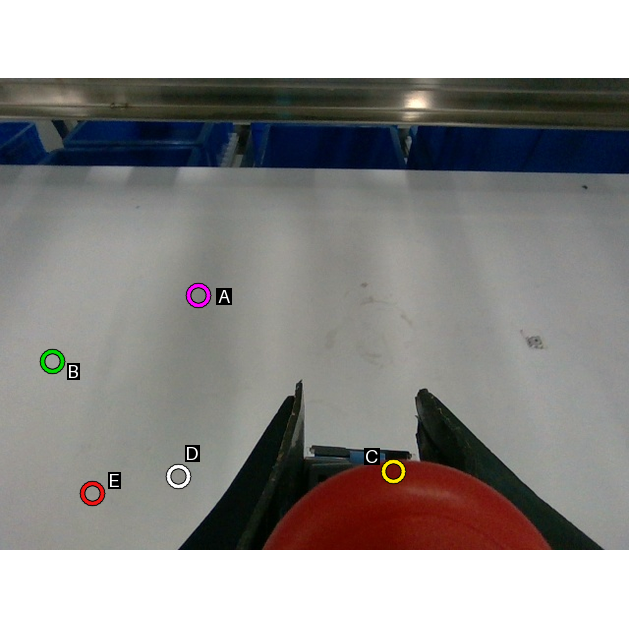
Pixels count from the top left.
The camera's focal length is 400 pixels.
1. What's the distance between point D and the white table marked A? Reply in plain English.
I'd say 15.7 cm.
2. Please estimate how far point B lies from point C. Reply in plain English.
Somewhere around 34.9 cm.
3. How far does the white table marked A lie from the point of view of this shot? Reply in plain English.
36.0 cm from the camera.
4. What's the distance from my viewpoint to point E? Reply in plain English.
The camera is 26.7 cm from point E.
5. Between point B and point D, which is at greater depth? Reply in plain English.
I'd go with point B.
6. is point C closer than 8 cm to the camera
yep
